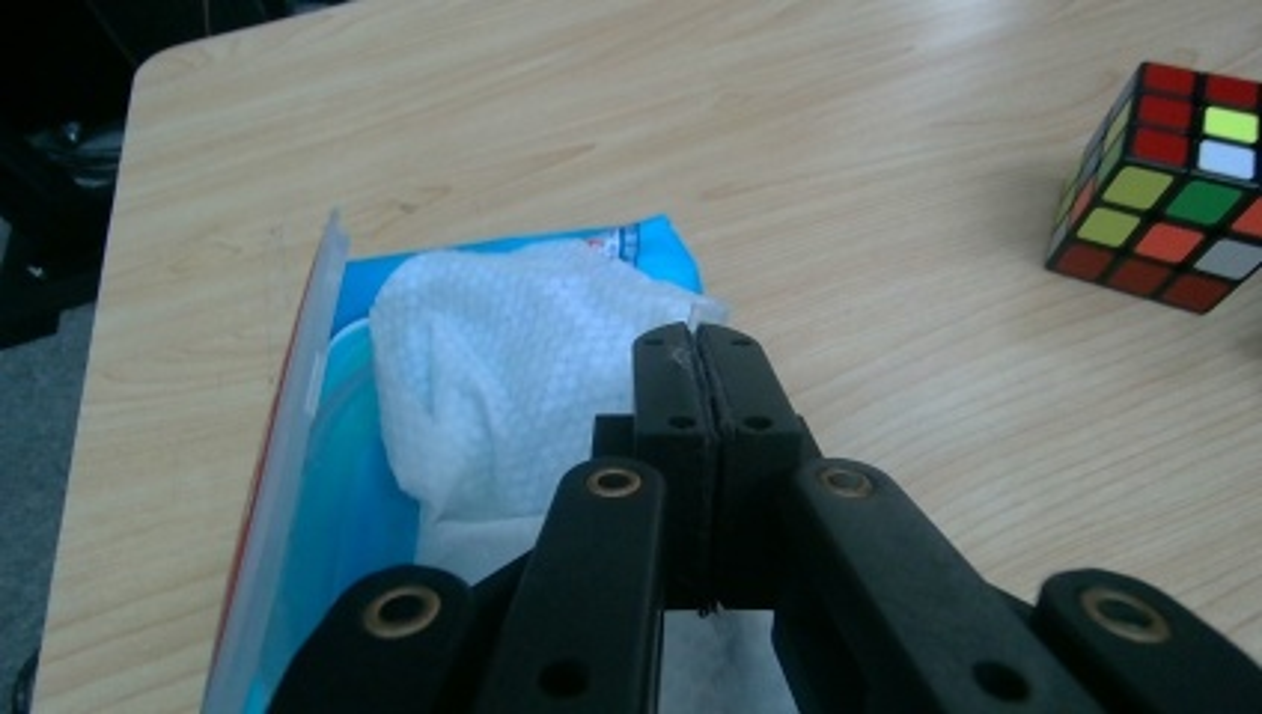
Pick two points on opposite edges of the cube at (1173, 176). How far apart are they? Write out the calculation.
Real span: about 7.6 cm
Edge pixels: (1144, 295), (1200, 73)
Apparent span = sqrt((1200 - 1144)^2 + (295 - 73)^2) = 229 px
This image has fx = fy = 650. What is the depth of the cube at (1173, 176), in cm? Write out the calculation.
Distance from the camera = focal length * real span / apparent span = 650 * 7.6 / 229 = 21.6 cm
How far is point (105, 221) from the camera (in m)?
1.164
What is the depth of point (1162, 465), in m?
0.208
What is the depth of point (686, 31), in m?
0.358
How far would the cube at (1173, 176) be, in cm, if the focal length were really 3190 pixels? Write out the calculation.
Distance from the camera = focal length * real span / apparent span = 3190 * 7.6 / 229 = 105.9 cm
